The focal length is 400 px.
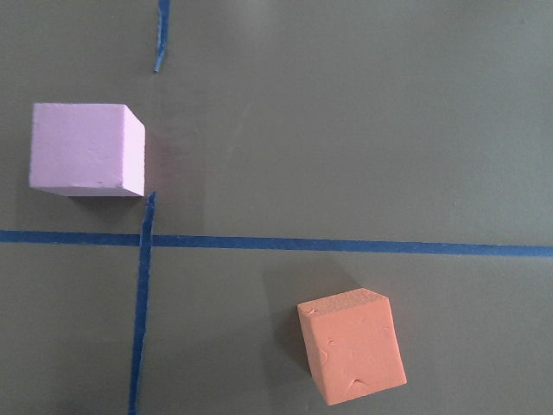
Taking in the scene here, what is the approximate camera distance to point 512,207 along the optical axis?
36.9 centimetres

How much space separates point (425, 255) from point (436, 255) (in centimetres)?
1.0

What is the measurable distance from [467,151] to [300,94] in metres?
0.162

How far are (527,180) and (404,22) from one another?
18.6 centimetres

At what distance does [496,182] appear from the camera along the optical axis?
1.211 feet

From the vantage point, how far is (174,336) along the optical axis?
331mm

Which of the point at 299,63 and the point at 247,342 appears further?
the point at 299,63

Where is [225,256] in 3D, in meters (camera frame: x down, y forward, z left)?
(0.040, 0.341, 0.044)

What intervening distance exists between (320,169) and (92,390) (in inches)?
10.32

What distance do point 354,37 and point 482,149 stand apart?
15.7cm

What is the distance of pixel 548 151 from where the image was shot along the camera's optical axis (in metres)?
0.377

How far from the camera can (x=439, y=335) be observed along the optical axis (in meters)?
0.352

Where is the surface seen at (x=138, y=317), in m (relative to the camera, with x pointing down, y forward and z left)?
(0.089, 0.330, 0.113)

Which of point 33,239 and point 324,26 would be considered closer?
point 33,239

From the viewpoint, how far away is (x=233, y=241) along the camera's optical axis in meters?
0.343

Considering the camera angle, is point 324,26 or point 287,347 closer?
point 287,347

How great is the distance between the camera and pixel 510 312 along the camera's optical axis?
1.180 ft

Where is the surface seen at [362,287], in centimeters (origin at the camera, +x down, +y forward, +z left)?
(6.8, 34.9, -7.5)

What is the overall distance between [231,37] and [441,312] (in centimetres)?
30.7

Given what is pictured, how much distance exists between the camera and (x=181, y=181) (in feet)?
1.125

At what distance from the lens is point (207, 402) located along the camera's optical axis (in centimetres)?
32.9
